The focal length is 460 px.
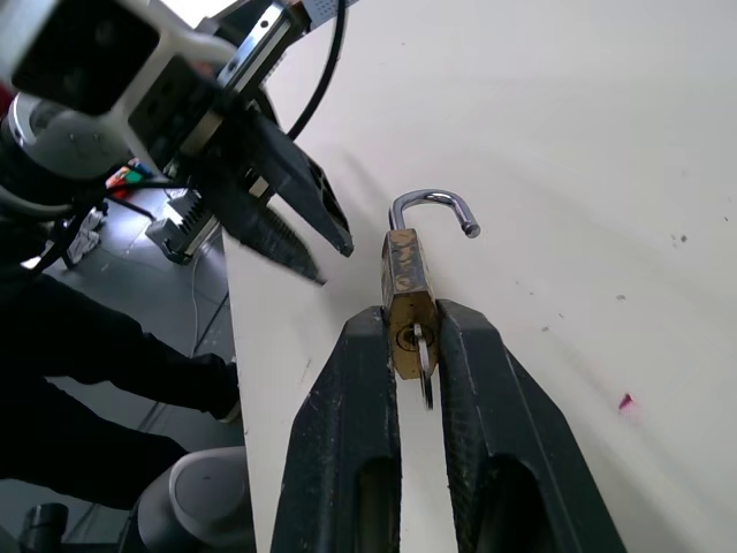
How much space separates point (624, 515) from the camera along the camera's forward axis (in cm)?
14.6

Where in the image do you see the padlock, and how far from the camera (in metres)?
(405, 302), 0.093 metres

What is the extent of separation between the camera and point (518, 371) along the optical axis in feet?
0.235

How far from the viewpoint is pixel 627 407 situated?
16.6cm

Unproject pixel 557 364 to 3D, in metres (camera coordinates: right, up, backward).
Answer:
(0.081, -0.037, -0.186)

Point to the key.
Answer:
[425, 365]

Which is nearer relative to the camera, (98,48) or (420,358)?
(420,358)

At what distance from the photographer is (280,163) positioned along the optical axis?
16.9 cm

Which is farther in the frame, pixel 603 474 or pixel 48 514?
pixel 48 514

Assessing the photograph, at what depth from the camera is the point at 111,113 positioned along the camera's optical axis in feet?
0.534

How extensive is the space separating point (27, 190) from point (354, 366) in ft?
0.858

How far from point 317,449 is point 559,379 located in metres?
0.150

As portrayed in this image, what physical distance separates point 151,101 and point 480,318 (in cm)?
14.4

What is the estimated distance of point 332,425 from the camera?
6.4 centimetres

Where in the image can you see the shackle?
[433, 195]

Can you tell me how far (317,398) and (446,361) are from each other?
0.080 feet

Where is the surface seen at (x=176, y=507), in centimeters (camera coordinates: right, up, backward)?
(-14.3, -17.8, -34.3)

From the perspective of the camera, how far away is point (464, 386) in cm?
7.0

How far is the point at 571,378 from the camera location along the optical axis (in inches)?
7.14

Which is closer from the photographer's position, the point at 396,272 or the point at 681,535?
the point at 396,272
